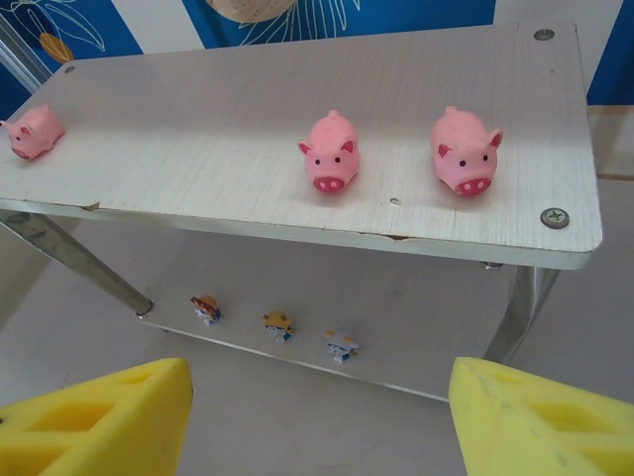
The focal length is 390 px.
Q1. Which way should the pink pig toy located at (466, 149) slide to get closer to the centre of the photo, right or left?
A1. Left

Q2. Should someone behind the camera, looking the same way, grab the pink pig toy with their right or left hand to avoid reaching across their body?
A2. Right

